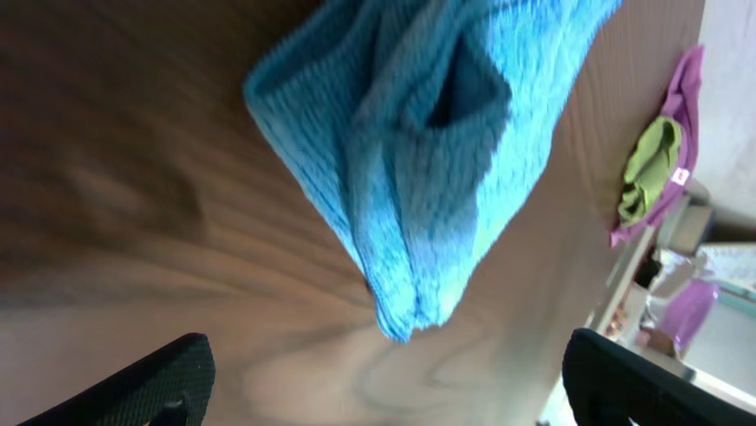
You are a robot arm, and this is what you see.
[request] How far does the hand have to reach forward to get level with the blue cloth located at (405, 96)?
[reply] 0.029 m.
